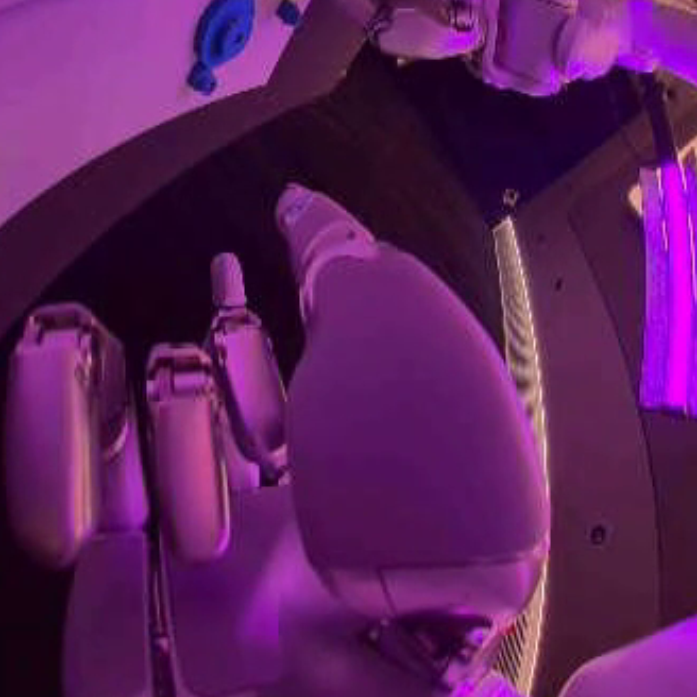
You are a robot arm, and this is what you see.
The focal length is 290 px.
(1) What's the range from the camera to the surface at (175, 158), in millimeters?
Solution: Around 256 mm.
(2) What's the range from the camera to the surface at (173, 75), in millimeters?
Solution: Around 151 mm.
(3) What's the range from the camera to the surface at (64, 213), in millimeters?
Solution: Around 140 mm.
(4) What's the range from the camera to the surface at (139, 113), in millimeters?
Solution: Around 148 mm.
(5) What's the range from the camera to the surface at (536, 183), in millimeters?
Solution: Around 2405 mm.
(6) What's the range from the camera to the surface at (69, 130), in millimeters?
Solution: Around 95 mm.
